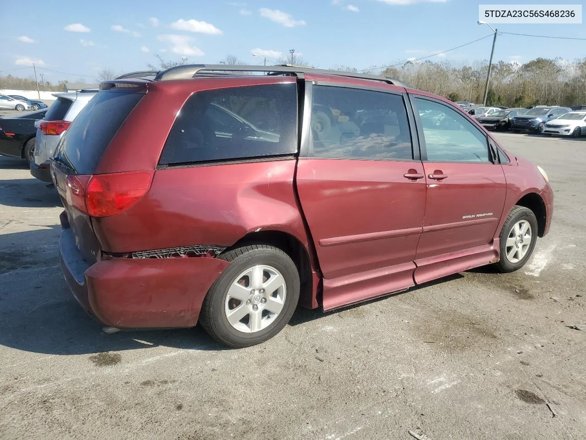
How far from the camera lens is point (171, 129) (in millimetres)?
2807

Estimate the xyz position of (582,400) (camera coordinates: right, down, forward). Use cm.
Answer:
(171, 106, 275)

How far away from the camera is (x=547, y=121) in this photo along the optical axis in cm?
3102

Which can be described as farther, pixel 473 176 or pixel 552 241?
pixel 552 241

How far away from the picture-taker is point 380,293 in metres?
3.69

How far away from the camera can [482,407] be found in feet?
8.75

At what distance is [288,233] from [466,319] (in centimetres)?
175

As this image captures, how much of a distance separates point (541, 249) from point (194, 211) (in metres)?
4.77

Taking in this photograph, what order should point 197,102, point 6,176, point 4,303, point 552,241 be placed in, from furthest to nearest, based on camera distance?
point 6,176, point 552,241, point 4,303, point 197,102

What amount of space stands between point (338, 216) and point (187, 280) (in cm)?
114

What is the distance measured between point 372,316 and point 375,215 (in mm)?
850

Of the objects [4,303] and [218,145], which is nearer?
[218,145]

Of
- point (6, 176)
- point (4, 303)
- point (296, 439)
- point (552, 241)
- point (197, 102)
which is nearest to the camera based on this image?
point (296, 439)

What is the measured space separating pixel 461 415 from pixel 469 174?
2217 millimetres

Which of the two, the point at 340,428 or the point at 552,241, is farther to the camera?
the point at 552,241

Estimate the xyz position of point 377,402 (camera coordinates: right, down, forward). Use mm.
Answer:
(483, 1043, 2672)

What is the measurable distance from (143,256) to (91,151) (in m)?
0.74

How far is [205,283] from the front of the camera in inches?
114

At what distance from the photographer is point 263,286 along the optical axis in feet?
10.2

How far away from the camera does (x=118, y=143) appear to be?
8.98ft

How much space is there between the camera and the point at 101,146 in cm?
282

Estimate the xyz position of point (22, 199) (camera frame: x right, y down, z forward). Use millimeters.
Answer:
(-4368, -329, 7555)

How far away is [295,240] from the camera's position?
10.7ft
